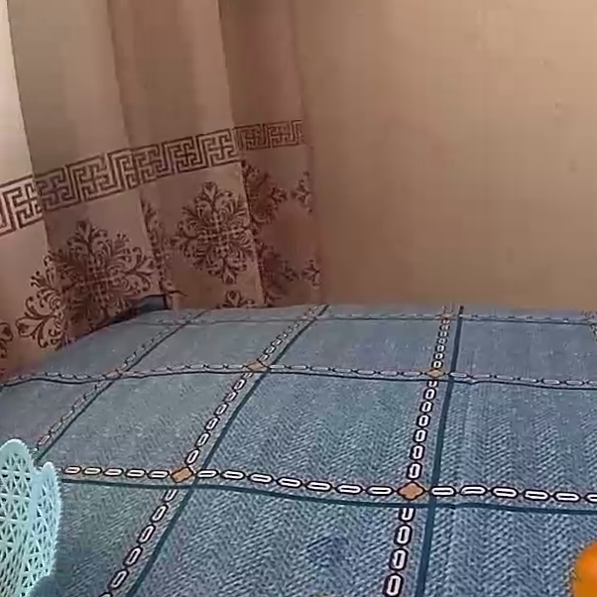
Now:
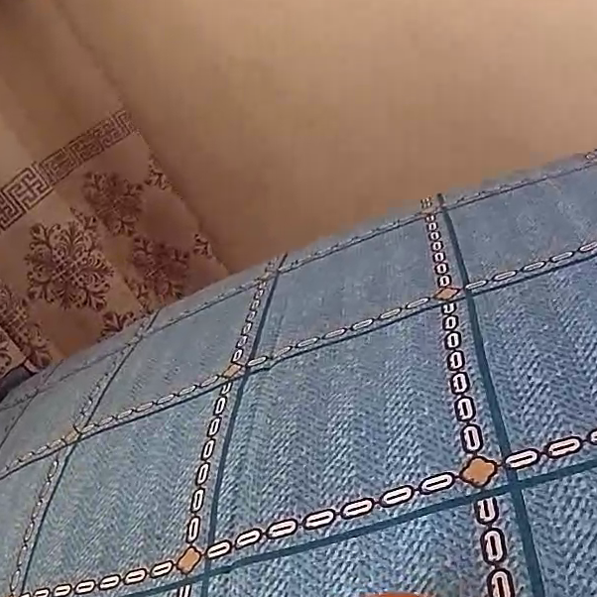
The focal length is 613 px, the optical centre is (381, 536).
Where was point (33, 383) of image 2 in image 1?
[176, 314]
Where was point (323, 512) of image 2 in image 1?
[539, 491]
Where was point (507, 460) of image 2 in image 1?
out of view
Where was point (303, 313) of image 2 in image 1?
[495, 356]
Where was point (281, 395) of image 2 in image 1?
[490, 405]
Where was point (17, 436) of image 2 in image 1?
[173, 349]
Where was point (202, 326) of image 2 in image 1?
[390, 332]
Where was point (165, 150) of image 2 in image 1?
[318, 173]
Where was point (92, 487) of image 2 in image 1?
[292, 411]
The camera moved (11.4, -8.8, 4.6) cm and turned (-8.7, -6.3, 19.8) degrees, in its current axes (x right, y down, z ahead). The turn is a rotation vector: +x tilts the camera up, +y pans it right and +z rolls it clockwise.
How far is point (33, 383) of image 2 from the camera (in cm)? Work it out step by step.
Match in image 1: (176, 314)
Lens distortion: too large to triangulate
Depth: about 51.1 cm
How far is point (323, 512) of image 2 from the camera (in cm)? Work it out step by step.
Match in image 1: (539, 491)
Lens distortion: small
Without the rotation = (539, 491) rotated by (8.7, 6.3, -19.8) degrees = (575, 327)
Shift in x = 575 - 323 = 252 px
Pixels from centre = 575 - 381 = 194 px
Depth = (focal length * move right - pixels from centre * move ahead) / shift = (613 * 11.4 - 194 * 4.6) / 252 = (6988.2 - 892.4) / 252 = 6095.8 / 252 = 24.2 cm
